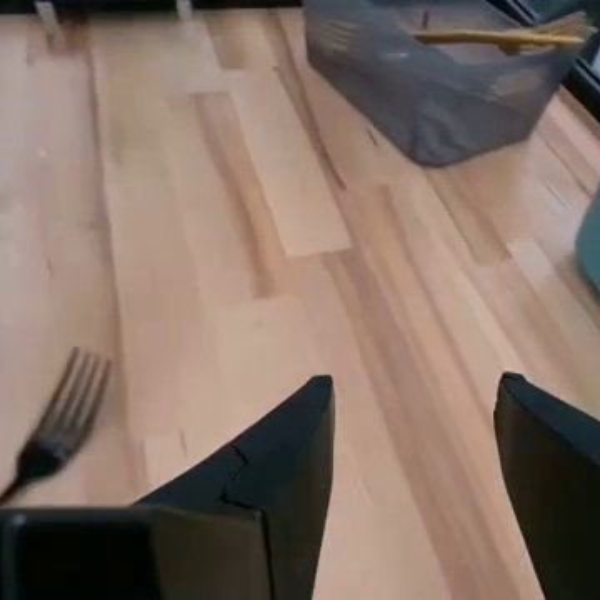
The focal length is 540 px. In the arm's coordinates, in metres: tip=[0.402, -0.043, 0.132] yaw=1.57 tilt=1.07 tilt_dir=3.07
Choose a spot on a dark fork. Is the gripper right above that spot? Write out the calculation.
Dark fork: pixel (52, 444)
Spot straight below the gripper: (355, 577)
Offset right in the picture ≈ -0.131 m
Offset up in the picture ≈ 0.046 m
Picture right, in the arm's axes = (cos(yaw), sin(yaw)) = (cos(1.57), sin(1.57)) = (0.001, 1.000)
Picture up, in the arm's axes = (-sin(yaw), cos(yaw)) = (-1.000, 0.001)
Move = offset right × picture right + offset up × picture up = -0.131 × (0.001, 1.000) + 0.046 × (-1.000, 0.001) = (-0.046, -0.131) m
Goal = tip + move = (0.402, -0.043) + (-0.046, -0.131) = (0.356, -0.174) m
Distance to move = √((-0.046)² + (-0.131)²) = 0.139 m
Lined up (within 0.02 m)? 0.139 ≥ 0.02, so no
